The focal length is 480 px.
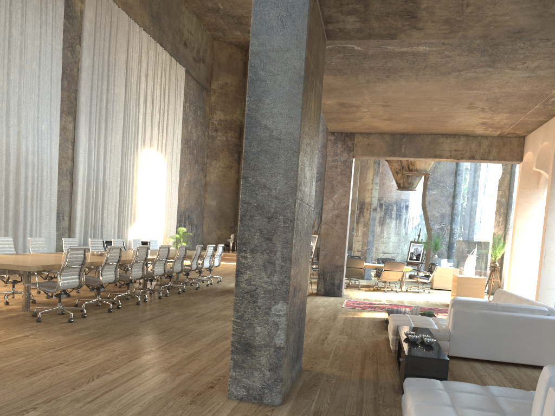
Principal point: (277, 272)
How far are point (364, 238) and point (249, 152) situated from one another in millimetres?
13885

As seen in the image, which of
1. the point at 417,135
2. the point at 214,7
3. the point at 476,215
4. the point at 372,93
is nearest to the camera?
the point at 372,93

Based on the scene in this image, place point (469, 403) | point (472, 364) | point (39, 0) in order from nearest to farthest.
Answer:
1. point (469, 403)
2. point (472, 364)
3. point (39, 0)

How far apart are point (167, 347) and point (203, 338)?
67 cm

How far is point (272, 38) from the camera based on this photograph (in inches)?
142

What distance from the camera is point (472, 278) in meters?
10.7

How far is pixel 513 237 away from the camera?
10.6 metres

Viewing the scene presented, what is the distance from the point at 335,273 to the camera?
37.1ft

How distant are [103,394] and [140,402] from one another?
0.34 m

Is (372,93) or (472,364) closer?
(472,364)

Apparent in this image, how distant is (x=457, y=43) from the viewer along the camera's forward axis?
5.84 meters

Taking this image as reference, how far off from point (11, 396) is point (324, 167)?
2377cm

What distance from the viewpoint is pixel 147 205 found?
1929 cm

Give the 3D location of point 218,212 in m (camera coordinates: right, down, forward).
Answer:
(-3.29, -3.32, 26.43)

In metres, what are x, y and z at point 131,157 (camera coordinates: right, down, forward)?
(-5.41, -4.27, 17.66)

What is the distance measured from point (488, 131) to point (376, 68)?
4410 millimetres

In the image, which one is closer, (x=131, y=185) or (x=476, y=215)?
(x=131, y=185)

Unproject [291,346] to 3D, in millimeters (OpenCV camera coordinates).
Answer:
(123, 638, 4073)

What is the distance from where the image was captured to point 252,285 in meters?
3.76

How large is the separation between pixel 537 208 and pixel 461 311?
615 centimetres

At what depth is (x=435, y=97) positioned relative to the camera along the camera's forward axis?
26.3ft

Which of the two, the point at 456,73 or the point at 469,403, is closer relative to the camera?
the point at 469,403

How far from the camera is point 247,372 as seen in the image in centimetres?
381
